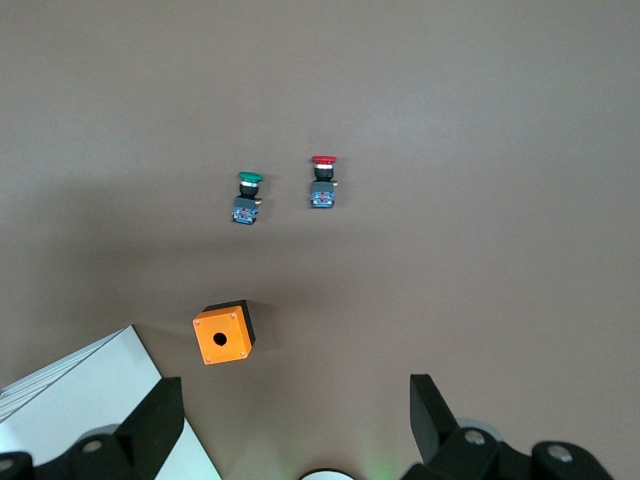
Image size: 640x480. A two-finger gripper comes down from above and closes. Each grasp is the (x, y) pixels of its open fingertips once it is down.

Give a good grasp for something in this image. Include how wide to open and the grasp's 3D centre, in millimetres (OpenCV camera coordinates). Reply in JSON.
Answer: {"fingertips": [[306, 182], [342, 182]], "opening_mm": 56, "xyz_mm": [4, -93, 607]}

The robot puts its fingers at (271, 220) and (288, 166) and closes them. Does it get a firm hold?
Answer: No

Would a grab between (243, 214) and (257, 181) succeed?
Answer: No

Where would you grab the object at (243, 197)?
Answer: [[232, 194], [268, 202]]

